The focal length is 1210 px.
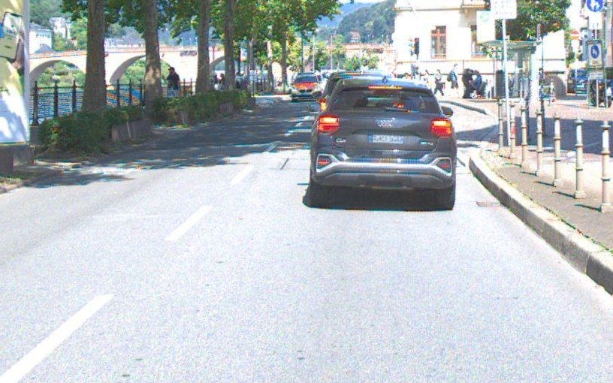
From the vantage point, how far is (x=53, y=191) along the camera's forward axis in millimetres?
18513

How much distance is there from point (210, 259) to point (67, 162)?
44.1ft

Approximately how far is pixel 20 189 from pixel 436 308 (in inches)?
455

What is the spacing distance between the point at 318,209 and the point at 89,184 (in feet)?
18.9

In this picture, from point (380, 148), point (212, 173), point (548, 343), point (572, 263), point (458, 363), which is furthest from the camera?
point (212, 173)

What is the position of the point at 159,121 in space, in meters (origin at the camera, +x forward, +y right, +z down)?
(39.26, -4.71, -2.16)

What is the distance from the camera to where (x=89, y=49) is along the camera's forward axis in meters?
30.9

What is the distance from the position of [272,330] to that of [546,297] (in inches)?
89.0

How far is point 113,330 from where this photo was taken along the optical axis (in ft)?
24.9

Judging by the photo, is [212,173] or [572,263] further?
[212,173]

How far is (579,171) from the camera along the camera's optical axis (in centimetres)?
1682

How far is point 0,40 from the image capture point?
21891 millimetres

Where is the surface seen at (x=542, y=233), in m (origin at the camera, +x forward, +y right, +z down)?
(12.30, 2.40, 0.41)

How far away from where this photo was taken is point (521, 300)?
28.4 feet

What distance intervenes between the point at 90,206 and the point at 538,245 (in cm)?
638

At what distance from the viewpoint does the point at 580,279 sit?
374 inches

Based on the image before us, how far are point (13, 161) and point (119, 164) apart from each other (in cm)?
317

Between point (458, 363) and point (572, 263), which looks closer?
point (458, 363)

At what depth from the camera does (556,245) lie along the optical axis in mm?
11456

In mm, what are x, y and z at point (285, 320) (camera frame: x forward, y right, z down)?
(7970, -128, 791)

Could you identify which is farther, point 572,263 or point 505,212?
point 505,212

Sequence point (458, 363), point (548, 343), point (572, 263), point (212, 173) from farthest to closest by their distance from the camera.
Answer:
point (212, 173), point (572, 263), point (548, 343), point (458, 363)

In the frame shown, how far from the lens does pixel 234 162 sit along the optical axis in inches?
854
